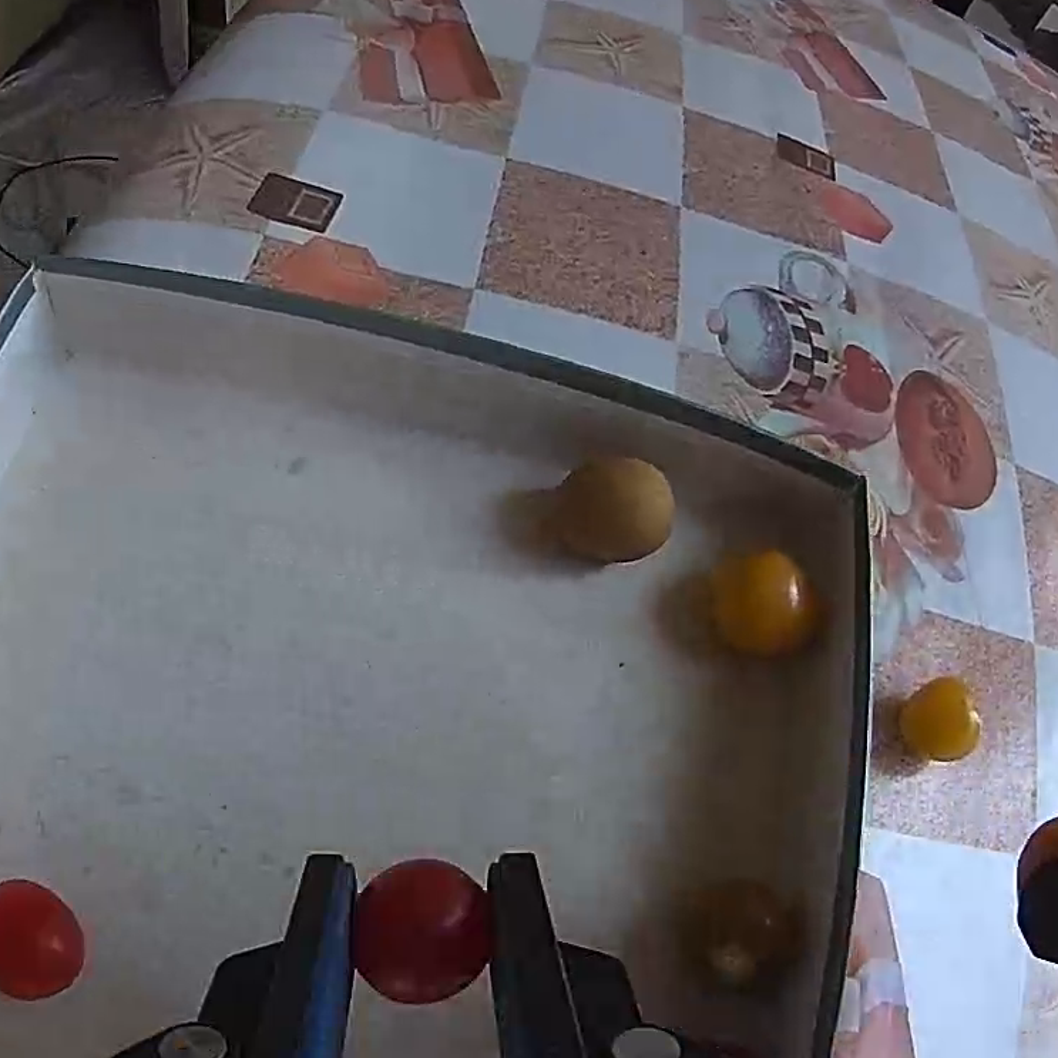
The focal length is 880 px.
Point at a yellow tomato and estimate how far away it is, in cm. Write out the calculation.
Pixel: (761, 601)
Edges: (754, 551), (770, 658)
Size in pixels = √((770 − 754)² + (658 − 551)²) = 108 px
True size ≈ 2.5 cm
Distance from the camera = focal length × true size ÷ size in pixels = 880 × 2.5 ÷ 108 = 20.4 cm
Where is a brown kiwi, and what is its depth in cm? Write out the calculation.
Pixel: (611, 509)
Edges: (554, 510), (675, 510)
Size in pixels = 675 − 554 = 121 px
True size ≈ 2.8 cm
Distance from the camera = focal length × true size ÷ size in pixels = 880 × 2.8 ÷ 121 = 20.4 cm
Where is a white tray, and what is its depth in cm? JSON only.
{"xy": [128, 309], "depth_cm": 19.3}
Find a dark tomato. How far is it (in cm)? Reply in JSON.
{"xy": [742, 933], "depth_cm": 16.8}
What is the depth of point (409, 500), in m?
0.21
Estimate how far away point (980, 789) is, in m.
0.21
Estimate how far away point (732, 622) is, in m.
0.20
